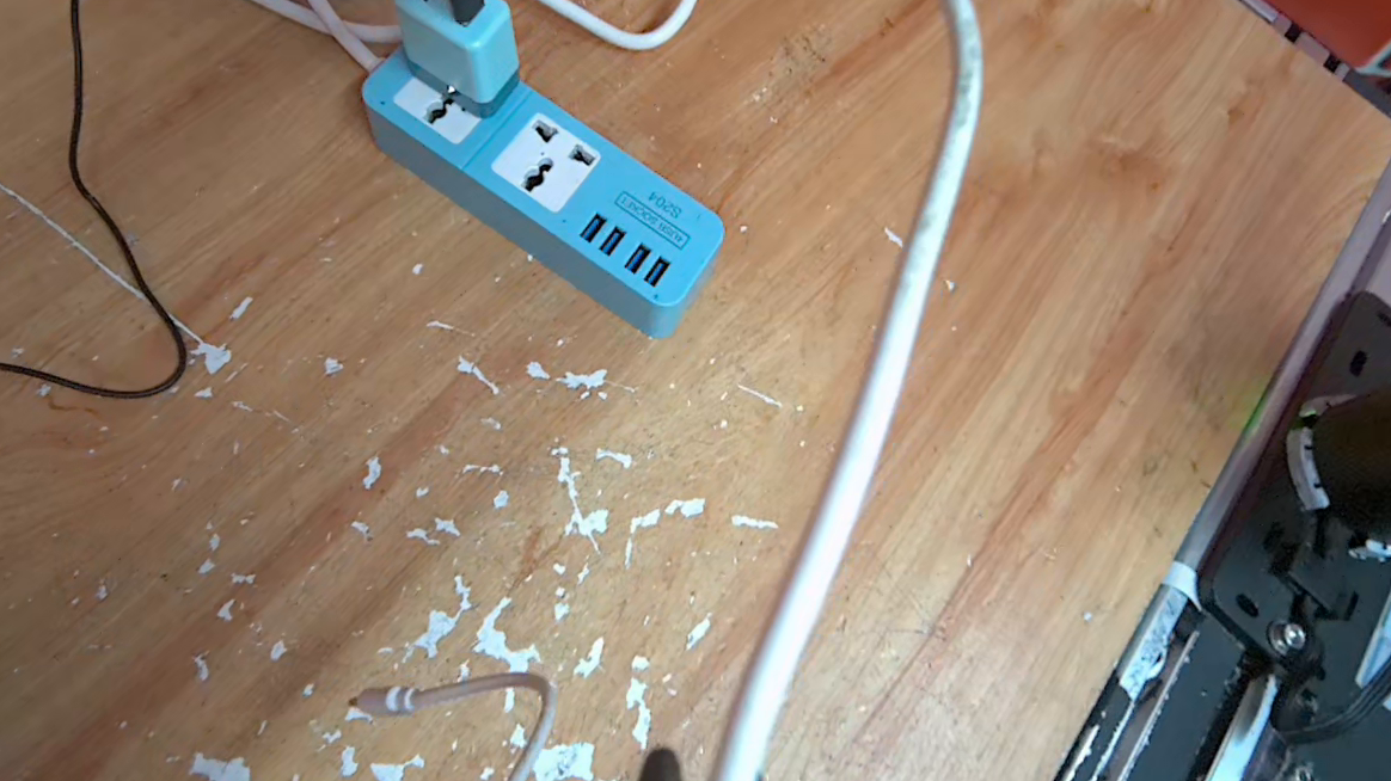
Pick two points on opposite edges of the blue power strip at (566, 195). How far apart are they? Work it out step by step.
Actual size ≈ 15.9 cm
Edge pixels: (380, 67), (699, 287)
Size in pixels = √((699 − 380)² + (287 − 67)²) = 388 px
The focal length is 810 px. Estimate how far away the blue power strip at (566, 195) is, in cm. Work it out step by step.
Distance from the camera = focal length × actual size ÷ size in pixels = 810 × 15.9 ÷ 388 = 33.2 cm
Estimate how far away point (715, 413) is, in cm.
34.3
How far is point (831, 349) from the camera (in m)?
0.36
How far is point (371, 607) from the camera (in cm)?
29.4
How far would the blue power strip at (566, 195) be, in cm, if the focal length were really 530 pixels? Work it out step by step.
Distance from the camera = focal length × actual size ÷ size in pixels = 530 × 15.9 ÷ 388 = 21.7 cm
